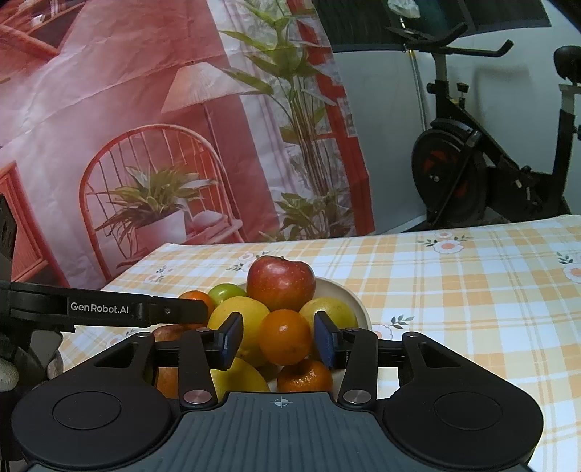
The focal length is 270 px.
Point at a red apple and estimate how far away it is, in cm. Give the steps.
Location: (283, 284)
Endpoints: (247, 280), (315, 288)
Size in pixels = √((315 - 247)² + (288 - 280)²) = 68 px
True size ≈ 6.0 cm
Distance from the camera = focal length · true size / size in pixels = 270 · 6.0 / 68 = 23.8 cm
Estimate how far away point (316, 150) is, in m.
0.82
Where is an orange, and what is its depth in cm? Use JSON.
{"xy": [283, 332], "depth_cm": 15.8}
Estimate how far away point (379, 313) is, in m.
0.23
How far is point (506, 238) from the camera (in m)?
0.24
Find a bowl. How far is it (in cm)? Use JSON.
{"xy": [325, 287], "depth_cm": 24.7}
